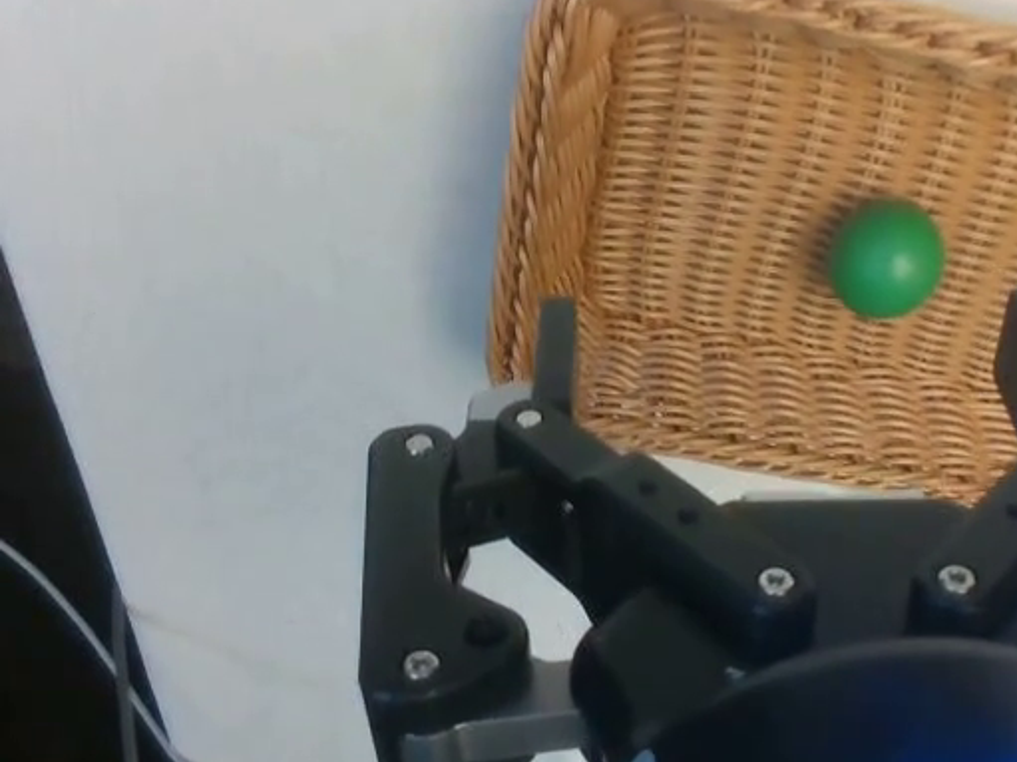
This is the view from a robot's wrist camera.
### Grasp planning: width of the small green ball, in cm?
Around 4.3 centimeters, I'd say.

